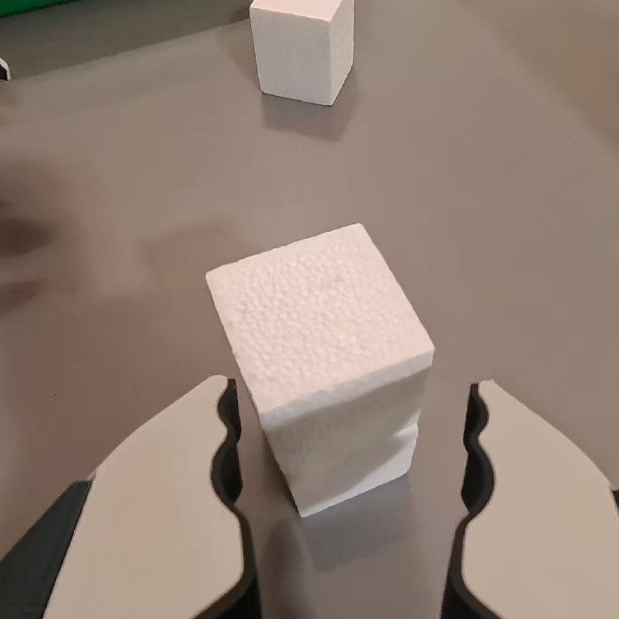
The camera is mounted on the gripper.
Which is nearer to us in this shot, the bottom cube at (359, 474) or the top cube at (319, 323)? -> The top cube.
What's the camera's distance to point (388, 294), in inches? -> 5.5 inches.
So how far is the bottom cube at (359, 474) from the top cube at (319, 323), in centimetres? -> 7.4 centimetres.
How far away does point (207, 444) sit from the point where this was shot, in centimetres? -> 10.0 centimetres.
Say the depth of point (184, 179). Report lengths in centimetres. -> 32.8 centimetres.
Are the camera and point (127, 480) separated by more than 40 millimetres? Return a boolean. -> True
